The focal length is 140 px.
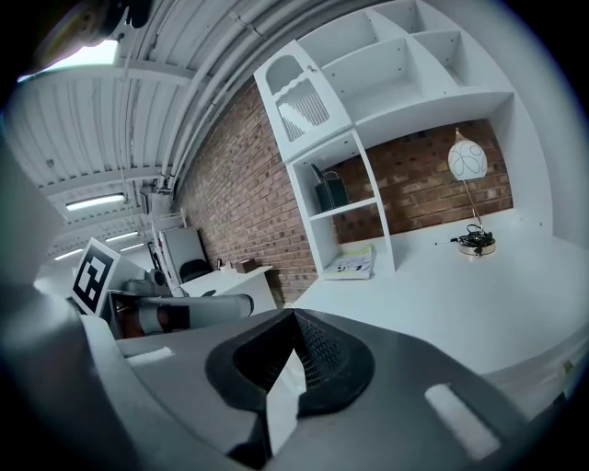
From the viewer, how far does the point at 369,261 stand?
1.580 feet

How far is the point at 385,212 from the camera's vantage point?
630 millimetres

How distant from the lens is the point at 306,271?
100.3 centimetres

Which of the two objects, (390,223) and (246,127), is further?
(246,127)

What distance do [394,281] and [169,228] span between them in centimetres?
333.7

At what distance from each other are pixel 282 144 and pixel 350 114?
0.936 ft

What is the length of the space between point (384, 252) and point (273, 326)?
2.155ft

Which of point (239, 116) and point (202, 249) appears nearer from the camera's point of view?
point (239, 116)

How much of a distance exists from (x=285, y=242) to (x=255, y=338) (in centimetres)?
98.8

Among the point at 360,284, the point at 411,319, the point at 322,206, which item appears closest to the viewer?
the point at 411,319

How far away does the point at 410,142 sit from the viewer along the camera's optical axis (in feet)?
1.535

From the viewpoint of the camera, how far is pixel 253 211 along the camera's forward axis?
1.167 meters

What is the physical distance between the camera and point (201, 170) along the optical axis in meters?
1.612

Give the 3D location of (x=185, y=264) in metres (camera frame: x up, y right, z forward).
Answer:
(-0.363, -1.568, 1.689)

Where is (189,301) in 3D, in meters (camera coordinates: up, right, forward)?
(-0.050, -0.084, 0.090)

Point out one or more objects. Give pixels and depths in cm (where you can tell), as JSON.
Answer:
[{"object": "book", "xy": [352, 263], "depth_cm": 53.3}, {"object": "table lamp", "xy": [467, 162]}]

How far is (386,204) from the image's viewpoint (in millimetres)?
616

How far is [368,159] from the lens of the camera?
60.8cm
